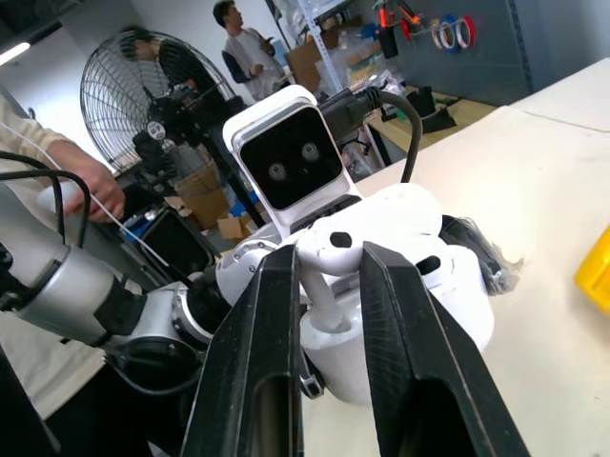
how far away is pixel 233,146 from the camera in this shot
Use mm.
170 millimetres

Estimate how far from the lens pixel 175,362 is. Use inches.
11.7 inches

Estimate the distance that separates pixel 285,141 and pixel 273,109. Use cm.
1.5 centimetres

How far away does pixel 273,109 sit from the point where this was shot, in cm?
16.8 centimetres

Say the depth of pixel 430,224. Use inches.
5.2 inches

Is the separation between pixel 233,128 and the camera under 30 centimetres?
Yes

